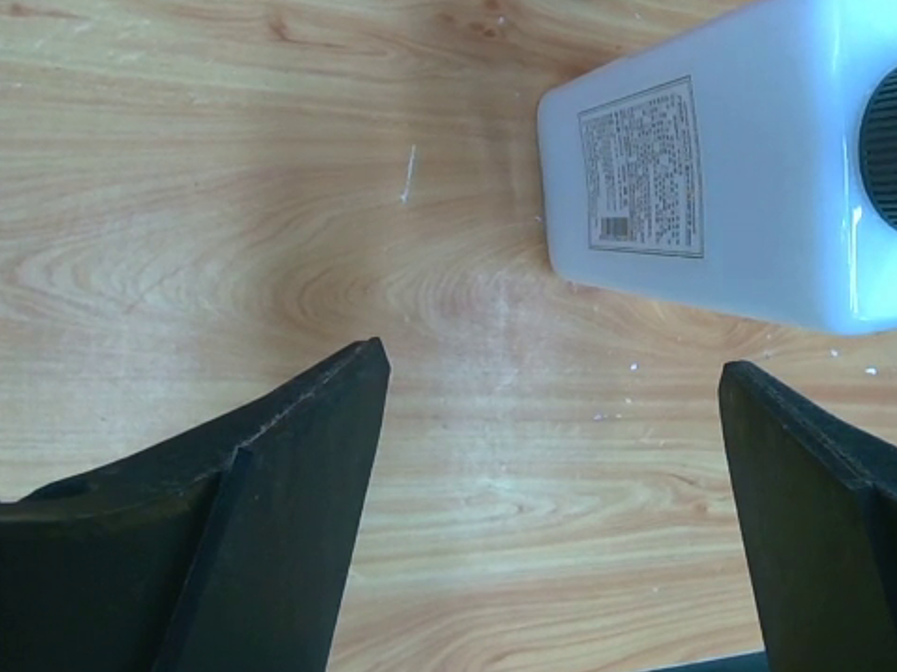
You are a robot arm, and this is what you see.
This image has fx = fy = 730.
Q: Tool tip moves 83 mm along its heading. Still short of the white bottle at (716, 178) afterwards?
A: No
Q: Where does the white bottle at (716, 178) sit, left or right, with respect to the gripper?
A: Right
